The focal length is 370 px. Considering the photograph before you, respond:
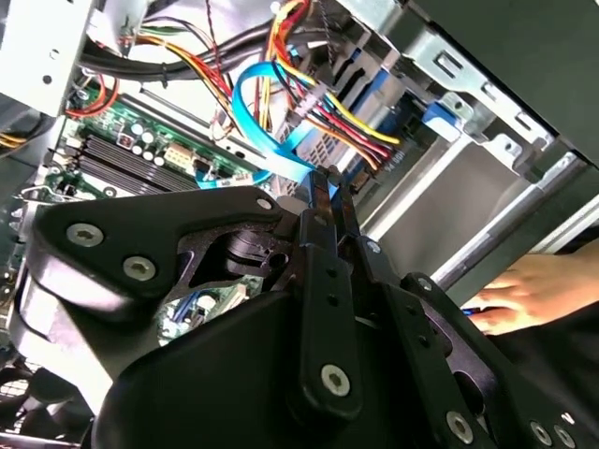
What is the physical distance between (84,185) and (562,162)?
1.113ft

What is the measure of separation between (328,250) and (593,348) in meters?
0.600

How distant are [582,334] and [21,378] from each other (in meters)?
0.682

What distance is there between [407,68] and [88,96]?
0.753 feet

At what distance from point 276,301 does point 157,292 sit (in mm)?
28

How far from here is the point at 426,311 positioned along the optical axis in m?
0.113

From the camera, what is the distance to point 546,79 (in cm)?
14.0

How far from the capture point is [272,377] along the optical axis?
68 millimetres

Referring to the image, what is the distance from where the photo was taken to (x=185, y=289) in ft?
0.320

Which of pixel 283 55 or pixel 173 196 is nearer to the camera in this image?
pixel 173 196

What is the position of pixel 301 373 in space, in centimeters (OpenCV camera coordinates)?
(0.1, 2.6, 6.3)

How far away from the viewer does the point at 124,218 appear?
79 mm

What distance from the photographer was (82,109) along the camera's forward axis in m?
0.257

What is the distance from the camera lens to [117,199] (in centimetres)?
8.3

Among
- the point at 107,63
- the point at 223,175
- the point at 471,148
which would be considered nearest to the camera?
the point at 107,63

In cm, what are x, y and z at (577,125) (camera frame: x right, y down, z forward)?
(11.7, -4.1, 15.3)

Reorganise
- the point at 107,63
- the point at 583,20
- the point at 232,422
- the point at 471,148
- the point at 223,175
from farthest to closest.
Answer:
the point at 223,175, the point at 471,148, the point at 107,63, the point at 583,20, the point at 232,422

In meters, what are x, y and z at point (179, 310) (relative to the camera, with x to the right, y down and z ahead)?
(-0.132, 0.097, 0.409)

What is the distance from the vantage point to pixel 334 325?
7.7 centimetres

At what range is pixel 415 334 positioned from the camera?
0.282 feet

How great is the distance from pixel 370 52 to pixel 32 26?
0.547ft

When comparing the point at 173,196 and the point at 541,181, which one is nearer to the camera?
the point at 173,196

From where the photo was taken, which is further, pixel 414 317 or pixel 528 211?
pixel 528 211
